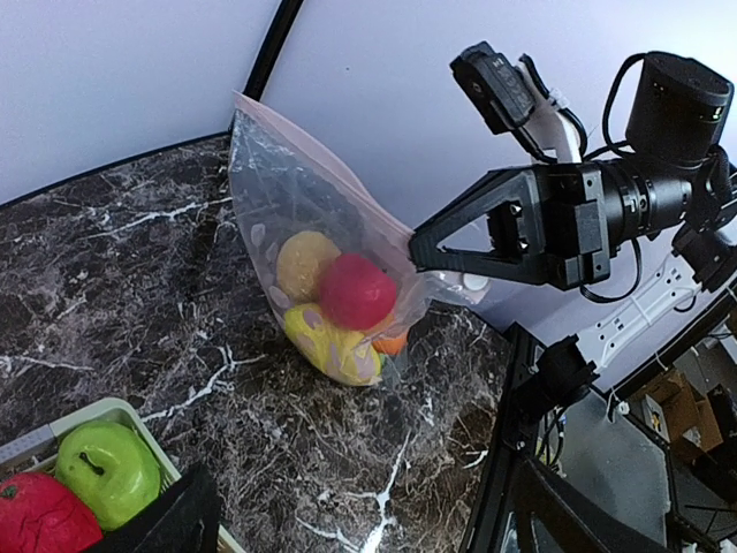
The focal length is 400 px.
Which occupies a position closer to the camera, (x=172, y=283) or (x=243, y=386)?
(x=243, y=386)

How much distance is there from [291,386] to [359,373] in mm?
79

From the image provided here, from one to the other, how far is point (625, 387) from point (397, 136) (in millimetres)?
699

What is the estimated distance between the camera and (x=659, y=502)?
0.56m

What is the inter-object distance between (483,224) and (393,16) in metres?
0.42

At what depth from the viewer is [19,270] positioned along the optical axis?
1.105ft

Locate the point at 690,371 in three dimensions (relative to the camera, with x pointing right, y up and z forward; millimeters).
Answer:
(3037, -852, 2654)

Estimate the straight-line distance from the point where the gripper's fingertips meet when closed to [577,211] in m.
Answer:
0.17

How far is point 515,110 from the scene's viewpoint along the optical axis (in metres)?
0.20

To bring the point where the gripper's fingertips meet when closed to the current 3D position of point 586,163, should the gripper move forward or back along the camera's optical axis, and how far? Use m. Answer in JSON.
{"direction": "forward", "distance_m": 0.095}

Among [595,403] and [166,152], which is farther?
[595,403]

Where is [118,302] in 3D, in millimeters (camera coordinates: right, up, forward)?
(-270, -27, 387)

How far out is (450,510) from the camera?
1.292 feet

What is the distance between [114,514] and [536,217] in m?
0.31

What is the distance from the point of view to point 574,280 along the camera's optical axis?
0.20 metres

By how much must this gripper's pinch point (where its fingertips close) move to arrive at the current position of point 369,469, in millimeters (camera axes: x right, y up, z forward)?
(9, -152, 301)

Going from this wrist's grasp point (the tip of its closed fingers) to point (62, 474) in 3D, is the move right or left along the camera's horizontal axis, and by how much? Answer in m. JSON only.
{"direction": "left", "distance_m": 0.189}

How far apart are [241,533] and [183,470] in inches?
3.03

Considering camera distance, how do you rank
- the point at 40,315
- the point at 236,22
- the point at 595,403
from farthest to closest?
the point at 595,403 > the point at 236,22 > the point at 40,315

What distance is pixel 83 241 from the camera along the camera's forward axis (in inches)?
16.27

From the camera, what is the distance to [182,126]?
65.6cm

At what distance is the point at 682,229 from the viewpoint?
0.40 meters

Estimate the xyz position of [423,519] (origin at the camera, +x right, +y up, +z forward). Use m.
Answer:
(0.071, -0.263, 0.374)

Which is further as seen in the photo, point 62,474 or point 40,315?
point 40,315

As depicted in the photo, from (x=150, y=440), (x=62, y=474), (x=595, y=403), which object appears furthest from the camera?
(x=595, y=403)

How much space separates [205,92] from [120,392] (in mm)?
564

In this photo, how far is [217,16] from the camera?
1.756 ft
